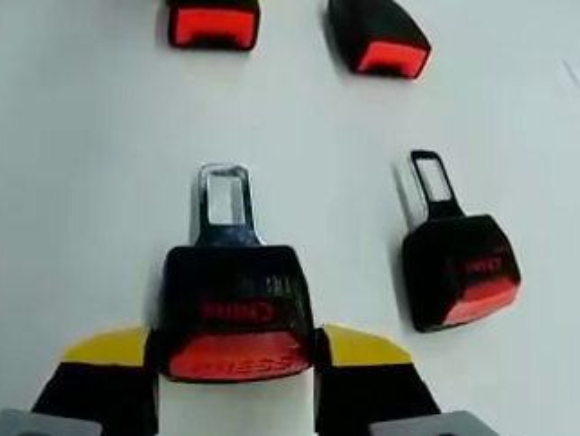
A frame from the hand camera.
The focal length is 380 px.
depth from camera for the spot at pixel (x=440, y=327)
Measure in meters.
0.152 meters

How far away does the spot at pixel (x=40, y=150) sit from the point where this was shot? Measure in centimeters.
14.7 centimeters

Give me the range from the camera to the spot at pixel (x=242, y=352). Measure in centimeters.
11.2 centimeters

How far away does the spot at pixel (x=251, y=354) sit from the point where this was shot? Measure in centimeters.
11.3 centimeters

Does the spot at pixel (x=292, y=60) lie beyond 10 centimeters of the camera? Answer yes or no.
Yes

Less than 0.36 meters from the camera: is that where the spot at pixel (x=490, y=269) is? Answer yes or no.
Yes

